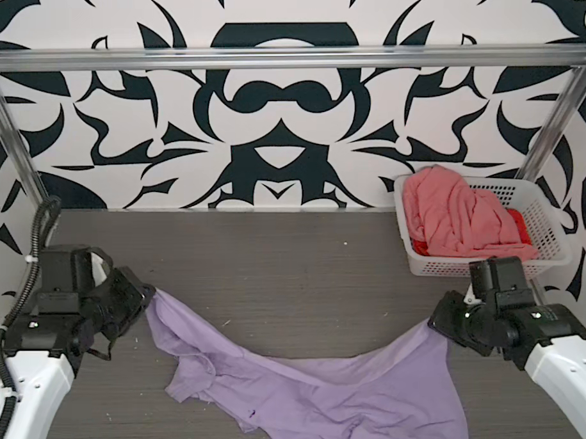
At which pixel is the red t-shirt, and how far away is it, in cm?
(418, 247), 112.8 cm
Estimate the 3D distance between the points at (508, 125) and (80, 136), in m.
0.973
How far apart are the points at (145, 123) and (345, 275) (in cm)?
56.8
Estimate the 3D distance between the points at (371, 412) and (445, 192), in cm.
54.9
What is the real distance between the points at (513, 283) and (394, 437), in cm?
37.5
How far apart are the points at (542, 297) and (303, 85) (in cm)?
73.2
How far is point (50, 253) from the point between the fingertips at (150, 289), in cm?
23.8
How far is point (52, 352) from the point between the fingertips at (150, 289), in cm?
28.6
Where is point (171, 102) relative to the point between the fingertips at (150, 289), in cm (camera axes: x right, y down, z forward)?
-1.0, -39.2, 25.3
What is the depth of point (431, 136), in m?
1.135
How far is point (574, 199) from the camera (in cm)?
104.1
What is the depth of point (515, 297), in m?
0.624
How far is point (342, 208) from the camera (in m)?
1.284
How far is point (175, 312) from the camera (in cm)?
83.5
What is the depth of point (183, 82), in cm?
101.6
